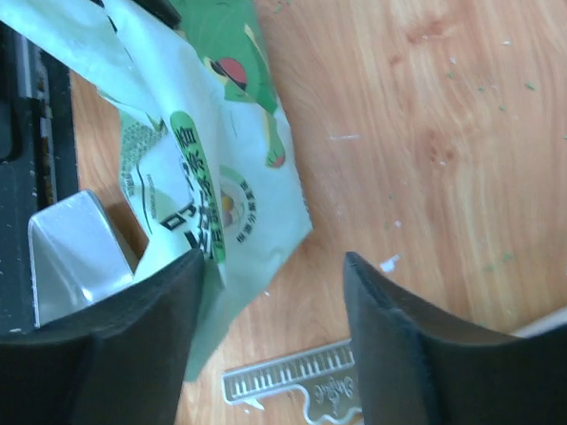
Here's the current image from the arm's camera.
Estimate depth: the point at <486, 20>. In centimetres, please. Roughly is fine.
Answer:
Estimated at 25 centimetres.
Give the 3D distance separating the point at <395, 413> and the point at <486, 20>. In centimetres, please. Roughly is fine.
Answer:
Close to 28 centimetres.
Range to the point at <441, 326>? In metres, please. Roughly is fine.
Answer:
Close to 0.08 metres.
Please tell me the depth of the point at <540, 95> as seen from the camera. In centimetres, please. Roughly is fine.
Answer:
That's 24 centimetres.
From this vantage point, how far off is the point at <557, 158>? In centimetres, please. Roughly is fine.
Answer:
24 centimetres or so.
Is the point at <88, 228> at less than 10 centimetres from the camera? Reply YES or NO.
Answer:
NO
